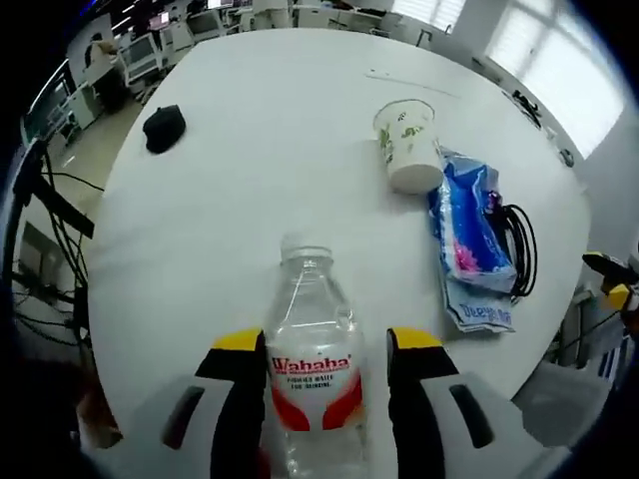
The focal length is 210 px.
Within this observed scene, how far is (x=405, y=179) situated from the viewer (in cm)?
17.7

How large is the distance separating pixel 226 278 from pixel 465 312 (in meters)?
0.193

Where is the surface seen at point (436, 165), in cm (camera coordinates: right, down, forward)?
(9.5, -6.2, 15.7)

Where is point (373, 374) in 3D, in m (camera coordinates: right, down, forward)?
(0.036, 0.104, 0.133)

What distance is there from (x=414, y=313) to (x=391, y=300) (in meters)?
0.024

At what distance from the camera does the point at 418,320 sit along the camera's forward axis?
0.153 metres

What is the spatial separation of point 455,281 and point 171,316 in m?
0.239

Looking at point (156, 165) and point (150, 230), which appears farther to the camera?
point (156, 165)

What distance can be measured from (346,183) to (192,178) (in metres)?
0.159

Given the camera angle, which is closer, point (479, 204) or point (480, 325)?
point (480, 325)

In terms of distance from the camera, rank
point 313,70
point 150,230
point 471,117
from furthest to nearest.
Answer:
point 471,117 → point 313,70 → point 150,230

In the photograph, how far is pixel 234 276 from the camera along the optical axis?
0.150 metres

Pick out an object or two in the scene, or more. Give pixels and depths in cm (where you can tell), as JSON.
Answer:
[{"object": "clear plastic water bottle", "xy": [312, 369]}, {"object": "coiled black cable", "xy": [519, 249]}, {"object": "paper cup", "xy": [407, 145], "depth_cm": 16.2}, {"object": "blue packet", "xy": [467, 225], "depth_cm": 17.0}, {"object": "white table", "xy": [250, 200], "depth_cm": 17.8}]

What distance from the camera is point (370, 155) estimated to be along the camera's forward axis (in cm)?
21.9

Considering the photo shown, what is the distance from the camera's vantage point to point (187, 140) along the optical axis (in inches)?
7.91

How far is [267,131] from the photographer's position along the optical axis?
21.7 cm

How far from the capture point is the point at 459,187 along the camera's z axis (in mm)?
190

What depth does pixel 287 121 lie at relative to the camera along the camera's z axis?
0.228m
